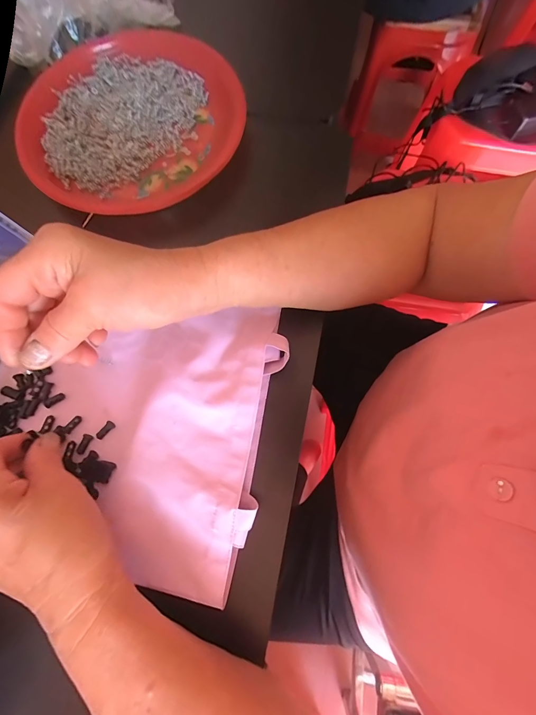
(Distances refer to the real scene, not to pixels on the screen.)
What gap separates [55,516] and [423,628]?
0.780 feet

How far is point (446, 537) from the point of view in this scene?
21.2cm

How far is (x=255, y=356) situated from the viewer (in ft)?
0.907

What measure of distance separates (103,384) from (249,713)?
0.253m

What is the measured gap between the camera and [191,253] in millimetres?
213

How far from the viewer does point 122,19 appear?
0.390 metres

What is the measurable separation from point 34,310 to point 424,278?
314mm

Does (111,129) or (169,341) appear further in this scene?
(111,129)

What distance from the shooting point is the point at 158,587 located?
245 mm

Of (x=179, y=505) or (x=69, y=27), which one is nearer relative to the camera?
(x=179, y=505)

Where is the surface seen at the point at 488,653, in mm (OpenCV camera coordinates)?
(114, 153, 169)

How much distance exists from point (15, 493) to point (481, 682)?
0.273 meters

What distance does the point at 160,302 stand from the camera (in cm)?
19.9

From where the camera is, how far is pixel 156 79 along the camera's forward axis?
14.75 inches

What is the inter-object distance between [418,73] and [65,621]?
1.624 m

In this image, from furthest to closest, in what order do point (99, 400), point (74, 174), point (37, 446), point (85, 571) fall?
1. point (74, 174)
2. point (99, 400)
3. point (37, 446)
4. point (85, 571)

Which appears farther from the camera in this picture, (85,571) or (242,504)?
(242,504)

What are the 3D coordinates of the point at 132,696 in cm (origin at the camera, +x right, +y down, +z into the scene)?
(-7.3, 18.4, 17.7)

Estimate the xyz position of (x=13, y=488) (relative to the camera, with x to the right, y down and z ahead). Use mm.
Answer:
(-149, 77, 191)

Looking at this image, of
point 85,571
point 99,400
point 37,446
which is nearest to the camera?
point 85,571

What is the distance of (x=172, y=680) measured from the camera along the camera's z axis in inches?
7.27

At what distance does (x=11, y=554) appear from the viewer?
18.1cm

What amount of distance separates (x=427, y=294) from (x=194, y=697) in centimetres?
35.5
